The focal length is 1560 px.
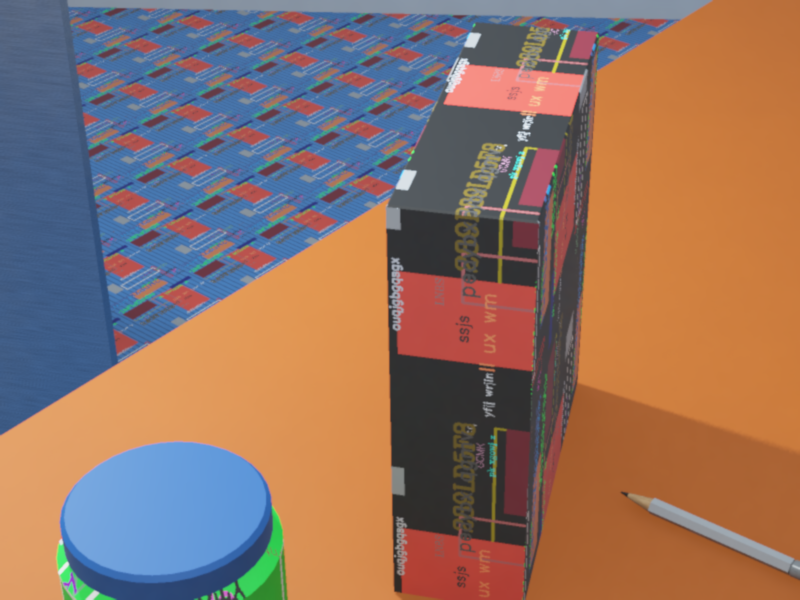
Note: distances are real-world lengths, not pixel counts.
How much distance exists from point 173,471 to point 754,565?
29.1 centimetres

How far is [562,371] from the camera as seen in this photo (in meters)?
0.77

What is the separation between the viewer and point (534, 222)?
1.968 feet

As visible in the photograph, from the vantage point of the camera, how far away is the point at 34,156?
1.42m

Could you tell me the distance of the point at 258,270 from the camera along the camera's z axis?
255.3 cm

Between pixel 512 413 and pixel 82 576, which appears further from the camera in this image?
pixel 512 413

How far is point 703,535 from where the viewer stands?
75.2cm

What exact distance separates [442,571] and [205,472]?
14.6 cm

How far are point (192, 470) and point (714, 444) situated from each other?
0.32m

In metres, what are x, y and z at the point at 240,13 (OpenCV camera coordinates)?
(-0.351, -0.630, 3.427)

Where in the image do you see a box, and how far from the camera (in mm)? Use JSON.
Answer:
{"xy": [488, 309], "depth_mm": 627}

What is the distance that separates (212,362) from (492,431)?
0.870ft

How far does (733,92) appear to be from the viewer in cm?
115.7

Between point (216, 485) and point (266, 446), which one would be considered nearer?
point (216, 485)

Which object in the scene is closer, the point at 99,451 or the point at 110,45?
the point at 99,451

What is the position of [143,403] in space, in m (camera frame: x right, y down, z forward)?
(-0.140, 0.057, 0.851)

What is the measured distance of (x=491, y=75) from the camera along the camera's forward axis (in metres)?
0.71

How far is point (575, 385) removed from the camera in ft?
2.79
